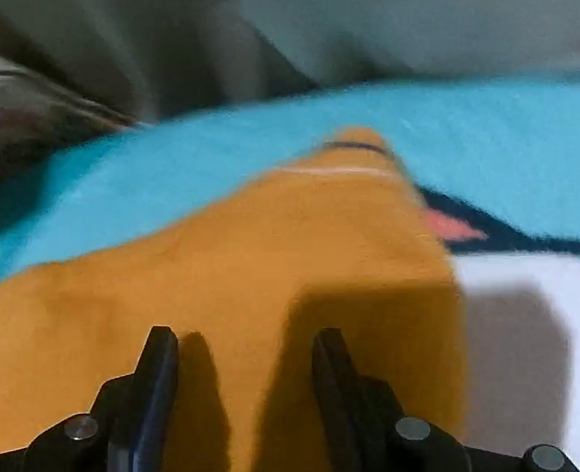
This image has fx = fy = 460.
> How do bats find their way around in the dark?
Many bats make high-pitched calls and listen for the echoes that bounce back.
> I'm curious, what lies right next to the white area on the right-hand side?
The orange fabric is next to the white area, just to its left.
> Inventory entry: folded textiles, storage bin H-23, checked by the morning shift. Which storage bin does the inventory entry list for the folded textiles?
Bin H-23
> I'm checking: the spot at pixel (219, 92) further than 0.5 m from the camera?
No.
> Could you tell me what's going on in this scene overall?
A close-up, rather blurry view shows a large piece of orange fabric in front of a bright blue surface. Two dark gripper fingers reach in from the bottom edge, and shadows fall across the fabric and a white area to the right. The background at the top is grey and out of focus.
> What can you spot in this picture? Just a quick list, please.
Orange fabric, blue surface, white area, black gripper fingers
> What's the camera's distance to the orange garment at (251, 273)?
0.128 m.
